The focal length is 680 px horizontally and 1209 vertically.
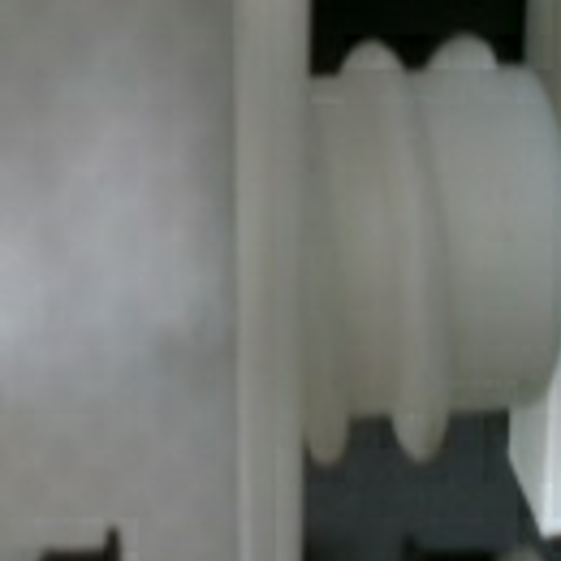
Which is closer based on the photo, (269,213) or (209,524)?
(269,213)

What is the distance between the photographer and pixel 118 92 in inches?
3.74

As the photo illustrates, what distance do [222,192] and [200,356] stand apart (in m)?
0.016

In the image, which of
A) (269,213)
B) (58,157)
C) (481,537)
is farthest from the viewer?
(481,537)

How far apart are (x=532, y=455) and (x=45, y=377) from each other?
0.241 ft

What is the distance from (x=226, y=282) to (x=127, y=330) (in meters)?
0.016

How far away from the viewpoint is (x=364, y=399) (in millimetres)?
66

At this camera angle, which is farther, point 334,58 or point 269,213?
point 334,58

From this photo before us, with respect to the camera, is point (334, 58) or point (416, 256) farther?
point (334, 58)

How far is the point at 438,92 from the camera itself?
67mm

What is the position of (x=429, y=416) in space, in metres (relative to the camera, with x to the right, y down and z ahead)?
(0.014, 0.007, 0.066)

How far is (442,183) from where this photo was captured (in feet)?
0.209

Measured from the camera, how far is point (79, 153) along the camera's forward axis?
0.096 metres

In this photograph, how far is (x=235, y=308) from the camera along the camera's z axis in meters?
0.105

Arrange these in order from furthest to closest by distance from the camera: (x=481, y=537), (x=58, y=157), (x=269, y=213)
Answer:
(x=481, y=537)
(x=58, y=157)
(x=269, y=213)

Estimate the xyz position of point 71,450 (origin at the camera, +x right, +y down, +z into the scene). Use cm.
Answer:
(-3.3, 1.5, 10.7)

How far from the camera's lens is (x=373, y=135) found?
2.47 inches

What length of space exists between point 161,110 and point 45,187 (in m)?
0.018

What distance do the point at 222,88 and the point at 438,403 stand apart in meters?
0.045

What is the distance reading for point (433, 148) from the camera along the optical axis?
0.064 m

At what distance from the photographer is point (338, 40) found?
0.320 feet

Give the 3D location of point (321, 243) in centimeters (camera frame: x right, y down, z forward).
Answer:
(0.4, -0.2, 6.2)

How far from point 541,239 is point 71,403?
70mm
